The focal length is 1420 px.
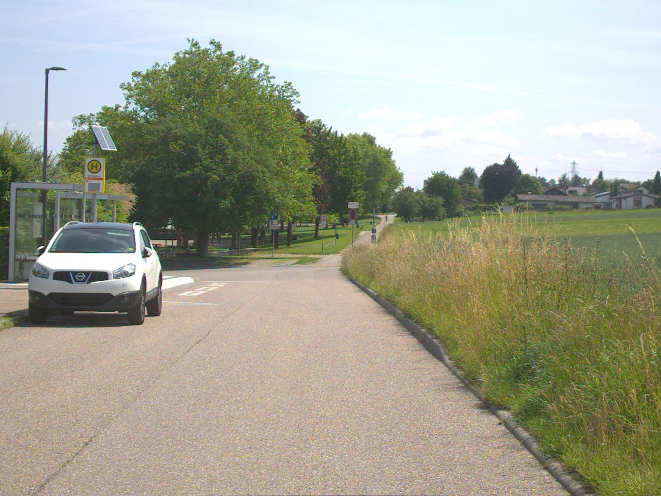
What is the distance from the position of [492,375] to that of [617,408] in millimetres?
4090

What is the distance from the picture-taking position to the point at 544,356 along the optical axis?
11643 mm

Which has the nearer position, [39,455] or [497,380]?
[39,455]

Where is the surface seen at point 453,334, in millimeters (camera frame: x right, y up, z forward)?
(1477, -1028, 16999)

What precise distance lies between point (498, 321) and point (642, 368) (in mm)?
4144

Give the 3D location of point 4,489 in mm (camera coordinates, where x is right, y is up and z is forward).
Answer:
(-1893, -1389, 8223)

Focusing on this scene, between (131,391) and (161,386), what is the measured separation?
1.57 feet

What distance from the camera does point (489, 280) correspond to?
16.3 metres

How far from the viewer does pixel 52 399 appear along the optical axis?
12305 millimetres

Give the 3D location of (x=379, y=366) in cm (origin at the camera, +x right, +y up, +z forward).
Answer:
(54, -128, 1546)

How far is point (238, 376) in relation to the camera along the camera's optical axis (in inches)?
562

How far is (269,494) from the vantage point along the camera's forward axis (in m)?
7.97

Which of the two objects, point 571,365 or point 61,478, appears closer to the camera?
point 61,478

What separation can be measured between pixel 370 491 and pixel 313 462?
3.73ft

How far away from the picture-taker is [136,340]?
18.8 meters

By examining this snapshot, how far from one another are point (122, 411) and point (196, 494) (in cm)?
353

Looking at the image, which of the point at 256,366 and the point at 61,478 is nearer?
the point at 61,478

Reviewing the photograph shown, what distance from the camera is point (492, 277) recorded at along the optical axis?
16.0 metres

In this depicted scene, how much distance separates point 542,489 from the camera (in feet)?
26.9

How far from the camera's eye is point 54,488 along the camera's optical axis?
8.13 meters

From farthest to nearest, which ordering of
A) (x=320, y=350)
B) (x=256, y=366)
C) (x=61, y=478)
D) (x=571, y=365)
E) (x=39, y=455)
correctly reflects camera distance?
(x=320, y=350) → (x=256, y=366) → (x=571, y=365) → (x=39, y=455) → (x=61, y=478)

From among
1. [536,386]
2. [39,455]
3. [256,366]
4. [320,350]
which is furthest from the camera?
[320,350]

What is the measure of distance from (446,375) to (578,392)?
4.92 meters
